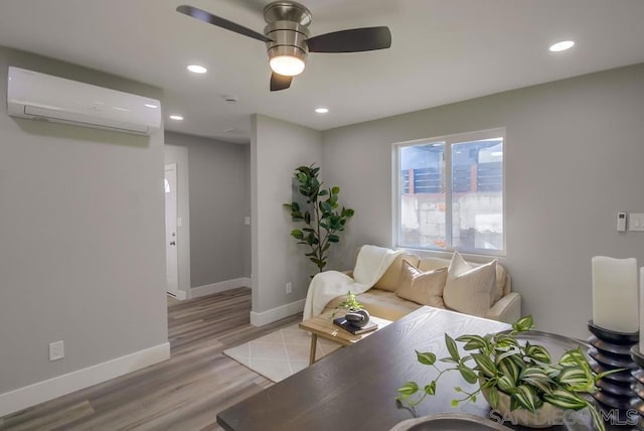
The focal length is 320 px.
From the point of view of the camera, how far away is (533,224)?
295 cm

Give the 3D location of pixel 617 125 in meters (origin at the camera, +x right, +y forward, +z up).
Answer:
(2.36, 2.56, 0.72)

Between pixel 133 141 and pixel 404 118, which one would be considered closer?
pixel 133 141

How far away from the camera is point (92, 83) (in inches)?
99.0

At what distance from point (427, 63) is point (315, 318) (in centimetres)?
225

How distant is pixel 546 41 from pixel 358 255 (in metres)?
2.68

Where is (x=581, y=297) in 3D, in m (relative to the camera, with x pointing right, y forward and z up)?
(2.19, 2.71, -0.69)

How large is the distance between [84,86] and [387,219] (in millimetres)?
3199

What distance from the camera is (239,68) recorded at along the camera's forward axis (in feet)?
8.28

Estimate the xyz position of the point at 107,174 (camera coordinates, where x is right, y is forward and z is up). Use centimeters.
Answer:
(-174, 260, 33)

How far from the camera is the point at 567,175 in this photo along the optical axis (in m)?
2.78

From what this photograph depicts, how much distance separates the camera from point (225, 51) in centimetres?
224

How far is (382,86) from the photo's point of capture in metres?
2.92

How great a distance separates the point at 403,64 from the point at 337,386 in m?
2.33

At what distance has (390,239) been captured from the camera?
396cm

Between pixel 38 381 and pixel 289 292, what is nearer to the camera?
pixel 38 381

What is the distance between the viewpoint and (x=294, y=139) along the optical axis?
4230 millimetres

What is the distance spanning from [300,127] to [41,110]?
2729 mm

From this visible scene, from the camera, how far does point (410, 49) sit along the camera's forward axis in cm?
224

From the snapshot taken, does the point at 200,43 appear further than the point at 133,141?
No

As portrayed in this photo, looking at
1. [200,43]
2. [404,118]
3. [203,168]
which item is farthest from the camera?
[203,168]

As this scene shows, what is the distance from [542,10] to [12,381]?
161 inches

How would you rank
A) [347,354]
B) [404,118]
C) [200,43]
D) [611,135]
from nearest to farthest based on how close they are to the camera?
1. [347,354]
2. [200,43]
3. [611,135]
4. [404,118]
